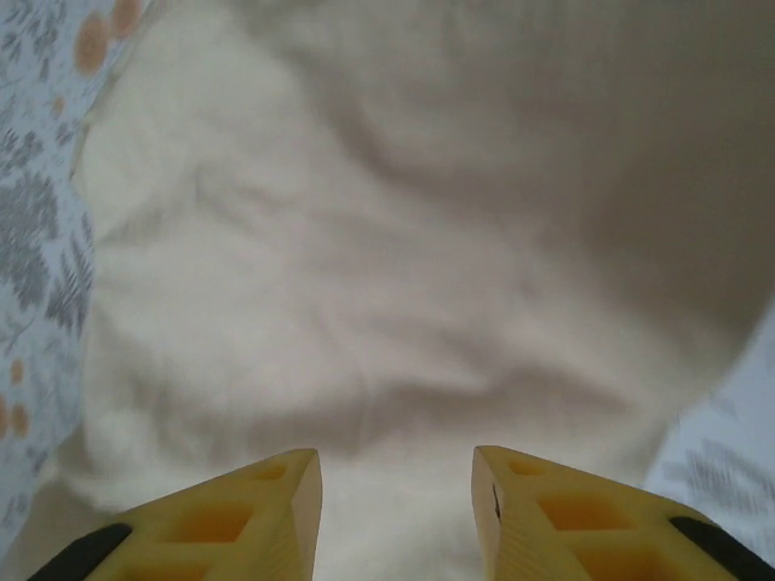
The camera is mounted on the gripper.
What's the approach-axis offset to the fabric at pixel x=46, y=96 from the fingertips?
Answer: 296 millimeters
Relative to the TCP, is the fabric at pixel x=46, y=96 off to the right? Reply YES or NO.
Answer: NO
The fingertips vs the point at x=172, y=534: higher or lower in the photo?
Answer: Higher
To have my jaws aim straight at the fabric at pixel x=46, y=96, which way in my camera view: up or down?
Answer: Up
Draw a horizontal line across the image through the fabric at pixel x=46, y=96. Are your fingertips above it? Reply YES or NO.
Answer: NO
